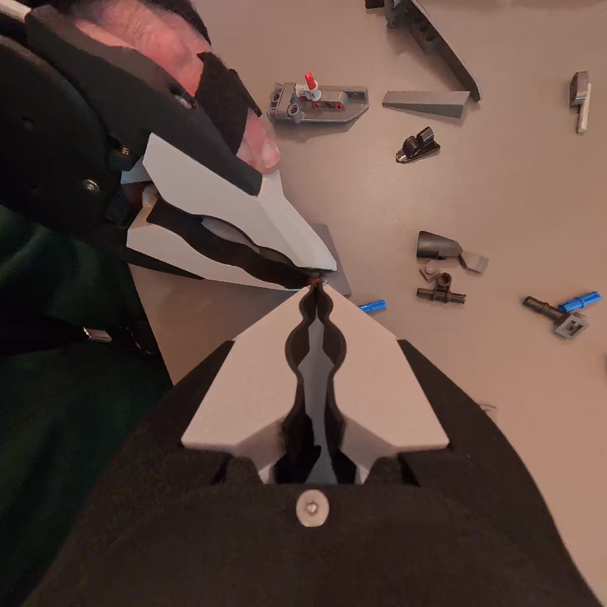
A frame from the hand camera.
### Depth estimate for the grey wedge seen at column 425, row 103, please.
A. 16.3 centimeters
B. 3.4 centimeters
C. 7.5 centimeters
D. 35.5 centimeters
A.

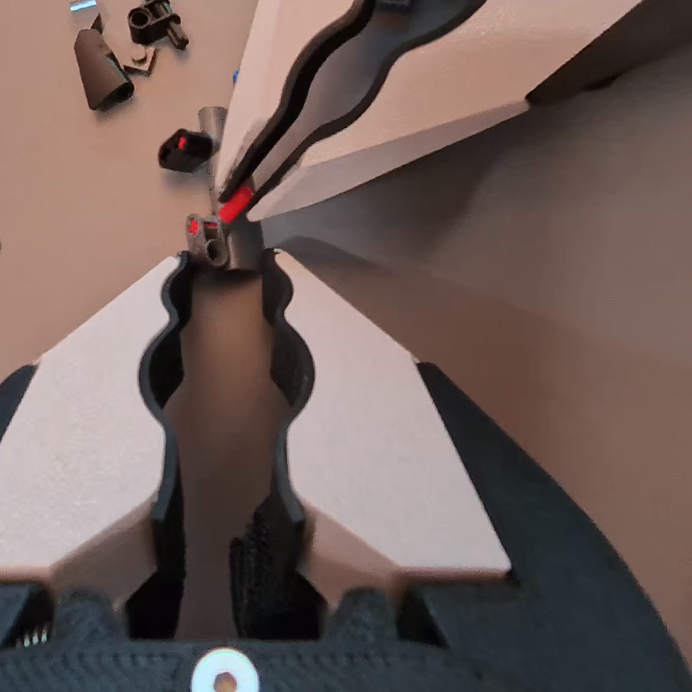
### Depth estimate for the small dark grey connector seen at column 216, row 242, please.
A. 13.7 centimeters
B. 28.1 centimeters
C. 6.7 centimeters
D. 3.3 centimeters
A.

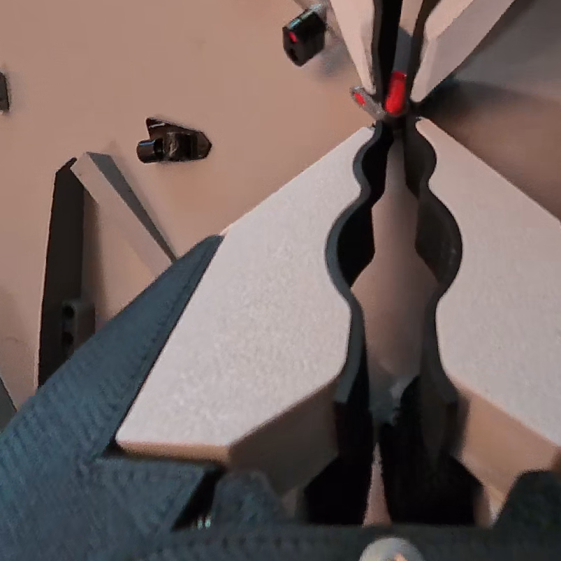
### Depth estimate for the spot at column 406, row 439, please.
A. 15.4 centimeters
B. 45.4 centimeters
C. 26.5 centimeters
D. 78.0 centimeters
A.

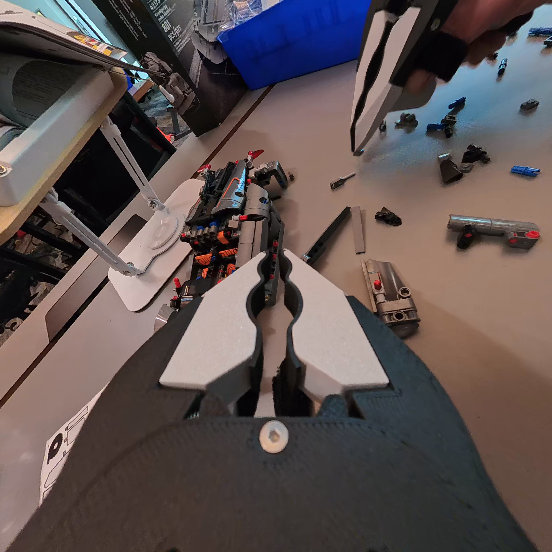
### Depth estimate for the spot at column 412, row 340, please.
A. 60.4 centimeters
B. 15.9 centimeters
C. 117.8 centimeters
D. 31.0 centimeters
B.

